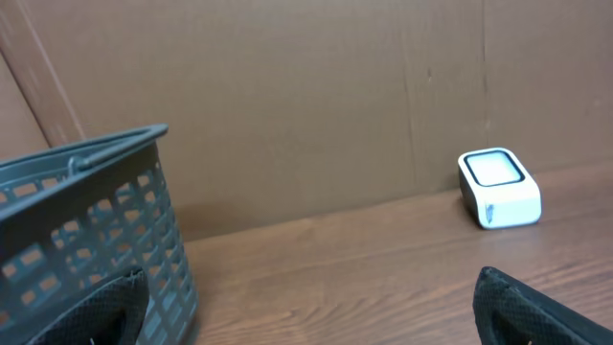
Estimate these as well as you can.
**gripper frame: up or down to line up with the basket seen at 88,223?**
down

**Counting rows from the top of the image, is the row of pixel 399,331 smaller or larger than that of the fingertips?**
larger

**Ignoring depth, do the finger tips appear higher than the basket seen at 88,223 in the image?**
no

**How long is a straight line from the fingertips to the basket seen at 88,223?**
242 mm

